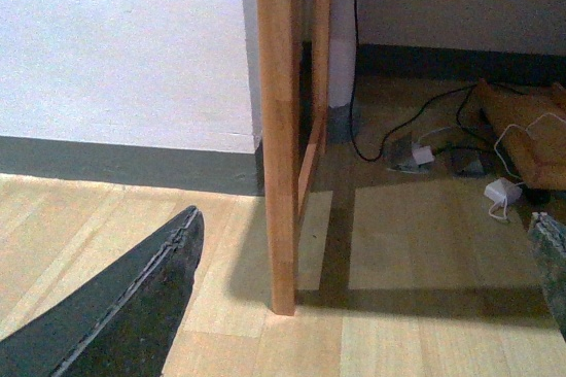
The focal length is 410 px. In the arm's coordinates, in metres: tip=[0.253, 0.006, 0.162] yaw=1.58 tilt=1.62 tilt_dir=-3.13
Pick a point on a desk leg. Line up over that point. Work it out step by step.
Desk leg: at (273, 92)
Where the gripper would land: below the picture
Error right in the picture ≈ -0.066 m
Error up in the picture ≈ 0.342 m
Picture right, in the arm's axes = (cos(yaw), sin(yaw)) = (cos(1.58), sin(1.58)) = (-0.009, 1.000)
Picture up, in the arm's axes = (-sin(yaw), cos(yaw)) = (-1.000, -0.009)
Move = error right * picture right + error up * picture up = -0.066 * (-0.009, 1.000) + 0.342 * (-1.000, -0.009) = (-0.341, -0.069) m
Target = tip + move = (0.253, 0.006) + (-0.341, -0.069) = (-0.088, -0.063) m
Distance to move = sqrt((-0.341)^2 + (-0.069)^2) = 0.348 m
Lined up already (within 0.02 m)? 0.348 >= 0.02, so no
